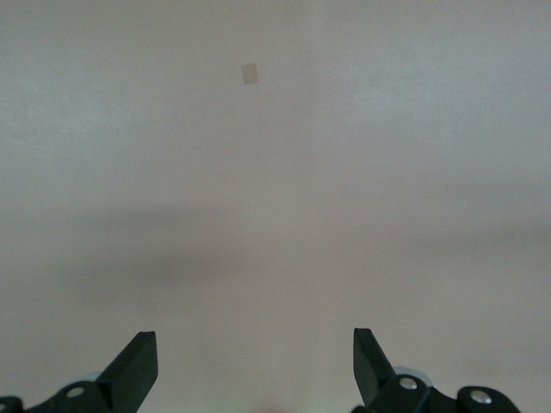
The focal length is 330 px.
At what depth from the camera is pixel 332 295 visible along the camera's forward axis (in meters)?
0.60

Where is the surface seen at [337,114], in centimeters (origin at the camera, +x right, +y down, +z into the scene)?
(9.5, -15.5, 54.0)

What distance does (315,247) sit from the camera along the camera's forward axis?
586 mm

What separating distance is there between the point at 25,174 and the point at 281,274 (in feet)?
1.52

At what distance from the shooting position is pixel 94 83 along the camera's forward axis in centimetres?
52.5

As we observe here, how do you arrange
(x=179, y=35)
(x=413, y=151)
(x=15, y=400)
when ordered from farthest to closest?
(x=413, y=151)
(x=179, y=35)
(x=15, y=400)

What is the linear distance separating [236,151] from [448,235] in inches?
15.64

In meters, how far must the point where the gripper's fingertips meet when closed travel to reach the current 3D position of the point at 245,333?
0.49

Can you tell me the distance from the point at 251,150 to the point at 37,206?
14.92 inches

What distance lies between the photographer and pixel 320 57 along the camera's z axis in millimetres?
522

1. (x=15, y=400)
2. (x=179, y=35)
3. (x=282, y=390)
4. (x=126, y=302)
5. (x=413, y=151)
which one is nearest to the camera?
(x=15, y=400)

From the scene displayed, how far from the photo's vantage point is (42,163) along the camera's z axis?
0.55 m

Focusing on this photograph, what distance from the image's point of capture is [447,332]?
62.4cm

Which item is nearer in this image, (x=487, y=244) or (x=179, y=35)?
(x=179, y=35)

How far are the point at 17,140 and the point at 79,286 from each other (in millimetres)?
265

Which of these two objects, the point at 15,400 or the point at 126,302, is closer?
the point at 15,400

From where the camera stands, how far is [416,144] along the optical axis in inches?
21.72

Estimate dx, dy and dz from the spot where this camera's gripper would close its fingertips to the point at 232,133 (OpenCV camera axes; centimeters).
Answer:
(-6.5, -18.7, 38.0)

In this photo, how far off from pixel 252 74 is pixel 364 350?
0.48 m

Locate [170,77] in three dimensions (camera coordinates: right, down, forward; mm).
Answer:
(-171, -211, 525)

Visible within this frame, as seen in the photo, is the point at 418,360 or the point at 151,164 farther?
the point at 418,360

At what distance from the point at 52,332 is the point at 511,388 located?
0.89m

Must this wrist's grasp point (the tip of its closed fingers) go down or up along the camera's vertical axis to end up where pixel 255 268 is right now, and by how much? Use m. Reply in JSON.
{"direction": "down", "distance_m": 0.040}

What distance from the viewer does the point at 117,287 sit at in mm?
596

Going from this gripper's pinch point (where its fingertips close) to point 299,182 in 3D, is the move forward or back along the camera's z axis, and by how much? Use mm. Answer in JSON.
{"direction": "forward", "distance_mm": 398}

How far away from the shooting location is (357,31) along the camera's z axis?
1.689ft

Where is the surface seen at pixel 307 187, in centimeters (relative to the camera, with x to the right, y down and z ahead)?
(5.0, -3.9, 56.3)
